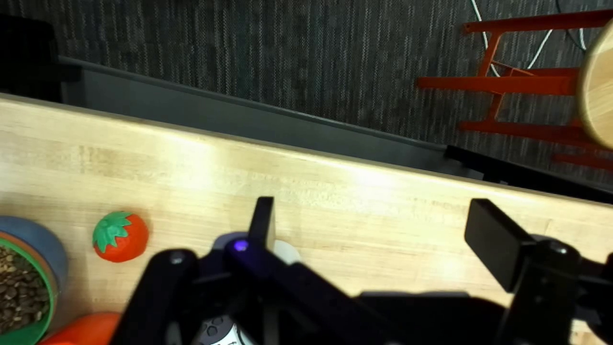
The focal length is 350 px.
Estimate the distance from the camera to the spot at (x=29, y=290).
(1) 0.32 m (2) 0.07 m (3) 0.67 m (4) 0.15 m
1
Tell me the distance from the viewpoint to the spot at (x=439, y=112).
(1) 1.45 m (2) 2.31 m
1
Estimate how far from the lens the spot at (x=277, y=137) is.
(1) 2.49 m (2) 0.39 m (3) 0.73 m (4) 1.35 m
4
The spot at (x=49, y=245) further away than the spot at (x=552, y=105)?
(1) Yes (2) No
2
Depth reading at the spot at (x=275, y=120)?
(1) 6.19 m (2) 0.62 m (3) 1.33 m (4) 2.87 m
3
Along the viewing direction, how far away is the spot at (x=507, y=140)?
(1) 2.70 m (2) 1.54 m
2
